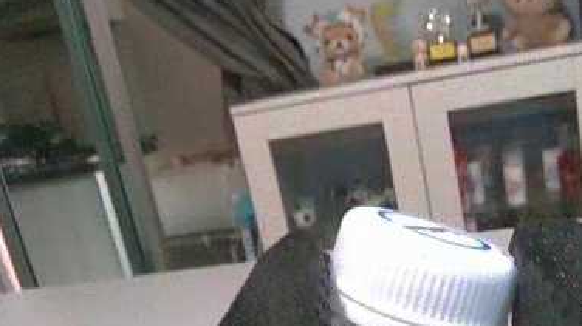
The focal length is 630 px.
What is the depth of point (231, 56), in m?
1.415
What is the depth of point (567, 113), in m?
1.160
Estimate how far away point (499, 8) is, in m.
1.365
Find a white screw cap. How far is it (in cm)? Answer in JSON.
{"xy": [421, 283], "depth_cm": 9.0}
